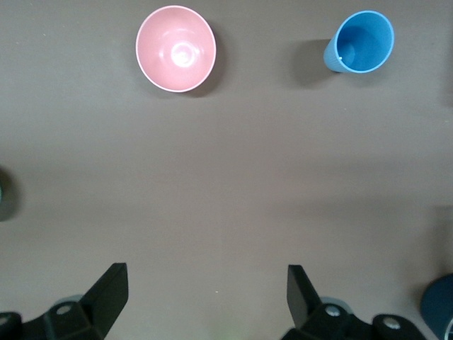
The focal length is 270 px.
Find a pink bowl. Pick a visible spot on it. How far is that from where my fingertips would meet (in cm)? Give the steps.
Where the fingertips would meet: pixel (210, 270), depth ≈ 16.4 cm
Pink bowl: pixel (175, 44), depth ≈ 49.5 cm
Ahead = object depth - fingertip depth = 49.5 - 16.4 = 33.1 cm
Right of the fingertips ≈ -8.6 cm
Down from the fingertips ≈ -29.0 cm
Straight-line distance = sqrt(ahead^2 + right^2 + down^2) = sqrt(33.1^2 + (-8.6)^2 + (-29.0)^2) = 44.8 cm
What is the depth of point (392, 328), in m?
0.092
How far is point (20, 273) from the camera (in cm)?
64.0
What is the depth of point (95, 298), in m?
0.115
